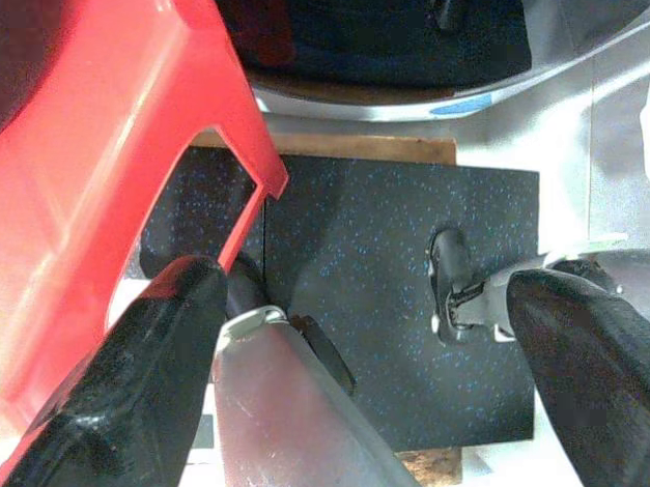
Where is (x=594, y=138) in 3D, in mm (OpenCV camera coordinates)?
(419, -164, 644)

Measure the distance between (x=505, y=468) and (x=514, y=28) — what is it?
2.724 ft

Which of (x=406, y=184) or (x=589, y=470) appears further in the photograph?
(x=406, y=184)

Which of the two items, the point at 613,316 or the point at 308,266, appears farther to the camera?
the point at 308,266

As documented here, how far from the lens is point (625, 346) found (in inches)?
2.52

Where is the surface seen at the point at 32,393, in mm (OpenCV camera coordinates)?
(-139, 71, 200)

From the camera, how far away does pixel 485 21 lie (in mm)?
617

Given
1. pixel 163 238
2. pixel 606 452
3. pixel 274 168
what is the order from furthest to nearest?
pixel 163 238
pixel 274 168
pixel 606 452

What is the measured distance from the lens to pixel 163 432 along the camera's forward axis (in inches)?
2.55

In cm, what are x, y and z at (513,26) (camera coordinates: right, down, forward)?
(27.6, -31.9, 60.6)

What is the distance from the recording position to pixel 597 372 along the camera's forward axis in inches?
2.69

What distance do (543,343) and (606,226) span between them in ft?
2.18

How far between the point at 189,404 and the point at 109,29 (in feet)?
0.62

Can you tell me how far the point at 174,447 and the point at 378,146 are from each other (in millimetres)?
725

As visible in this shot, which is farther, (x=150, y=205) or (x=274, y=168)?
(x=274, y=168)

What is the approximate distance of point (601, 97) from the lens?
0.63 meters

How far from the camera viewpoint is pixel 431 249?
69.7 cm

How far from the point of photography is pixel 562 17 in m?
0.52

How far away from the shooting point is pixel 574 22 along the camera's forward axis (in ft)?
1.64

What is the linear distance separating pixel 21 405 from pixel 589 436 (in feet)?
0.74

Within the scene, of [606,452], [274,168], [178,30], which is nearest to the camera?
[606,452]

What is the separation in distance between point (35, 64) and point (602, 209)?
0.71 metres

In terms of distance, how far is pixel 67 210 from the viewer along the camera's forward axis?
0.19 metres
